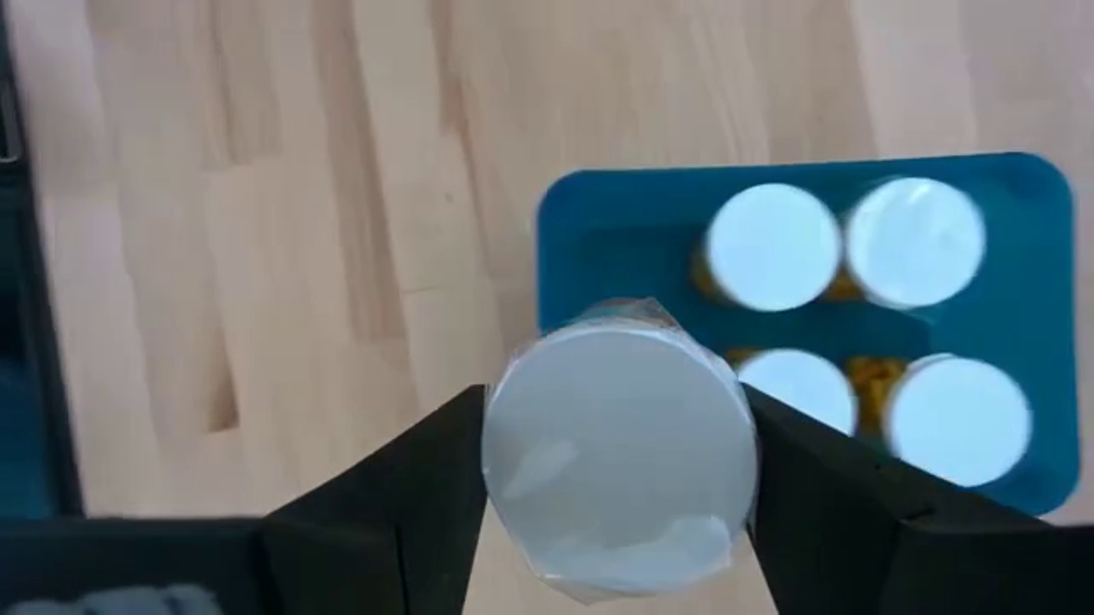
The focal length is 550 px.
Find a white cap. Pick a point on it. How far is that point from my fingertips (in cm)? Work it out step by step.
Where the fingertips would meet: pixel (602, 404), depth ≈ 10.9 cm
White cap: pixel (773, 246), depth ≈ 19.1 cm
Ahead = object depth - fingertip depth = 19.1 - 10.9 = 8.2 cm
Right of the fingertips ≈ 6.7 cm
Down from the fingertips ≈ -4.1 cm
Straight-line distance = √(ahead² + right² + down²) = √(8.2² + 6.7² + (-4.1)²) = 11.4 cm
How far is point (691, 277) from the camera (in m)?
0.258
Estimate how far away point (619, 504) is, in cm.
9.0
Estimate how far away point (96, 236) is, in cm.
28.4
